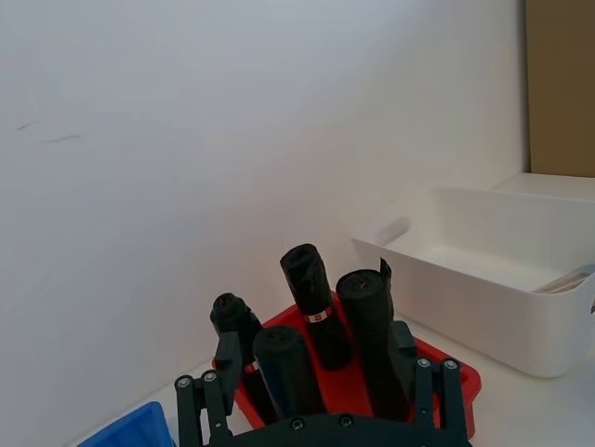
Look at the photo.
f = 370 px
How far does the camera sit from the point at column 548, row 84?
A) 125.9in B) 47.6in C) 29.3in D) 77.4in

C

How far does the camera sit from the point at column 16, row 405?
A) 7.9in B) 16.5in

B

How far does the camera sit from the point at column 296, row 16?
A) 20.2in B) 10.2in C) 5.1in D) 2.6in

A

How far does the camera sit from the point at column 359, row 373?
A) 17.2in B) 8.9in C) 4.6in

A

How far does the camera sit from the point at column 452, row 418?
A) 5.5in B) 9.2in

A

